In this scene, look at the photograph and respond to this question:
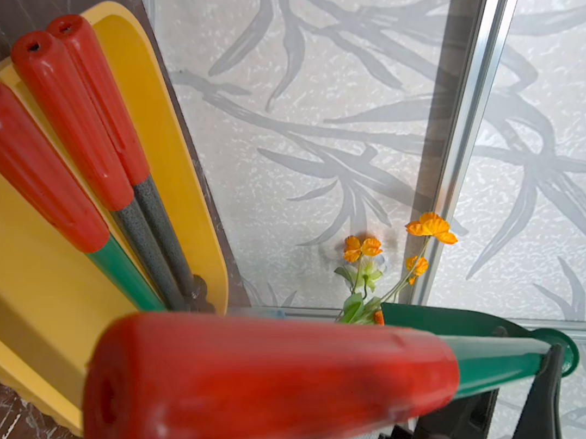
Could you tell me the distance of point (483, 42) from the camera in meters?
0.45

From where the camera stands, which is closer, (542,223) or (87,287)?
(87,287)

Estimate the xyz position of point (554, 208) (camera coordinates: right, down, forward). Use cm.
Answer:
(42.0, -1.2, 65.9)

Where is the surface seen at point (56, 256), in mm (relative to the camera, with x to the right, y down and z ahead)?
(-192, 28, 273)

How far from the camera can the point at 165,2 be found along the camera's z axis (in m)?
0.46

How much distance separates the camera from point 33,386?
171 mm

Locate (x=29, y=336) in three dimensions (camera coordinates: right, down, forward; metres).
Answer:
(-0.197, 0.082, 0.245)

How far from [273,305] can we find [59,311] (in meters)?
0.71

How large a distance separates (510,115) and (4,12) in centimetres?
58.2

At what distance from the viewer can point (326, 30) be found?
486 mm

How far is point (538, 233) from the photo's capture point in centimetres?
70.0

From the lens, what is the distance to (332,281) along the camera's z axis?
2.826ft

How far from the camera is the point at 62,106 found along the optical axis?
18.1 centimetres

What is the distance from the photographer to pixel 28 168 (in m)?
0.16

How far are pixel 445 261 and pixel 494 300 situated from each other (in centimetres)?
17.3

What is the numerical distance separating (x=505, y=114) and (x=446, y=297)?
42.3cm

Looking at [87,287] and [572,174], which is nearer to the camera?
[87,287]

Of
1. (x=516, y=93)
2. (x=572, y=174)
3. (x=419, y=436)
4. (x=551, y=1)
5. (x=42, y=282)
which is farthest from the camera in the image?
(x=572, y=174)

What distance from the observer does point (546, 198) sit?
2.114 feet

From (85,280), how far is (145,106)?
159 millimetres

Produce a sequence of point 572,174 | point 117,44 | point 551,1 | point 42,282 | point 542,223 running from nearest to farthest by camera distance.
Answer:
point 42,282
point 117,44
point 551,1
point 572,174
point 542,223

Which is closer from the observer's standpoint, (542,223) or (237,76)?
(237,76)

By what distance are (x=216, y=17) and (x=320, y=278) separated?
1.818 ft
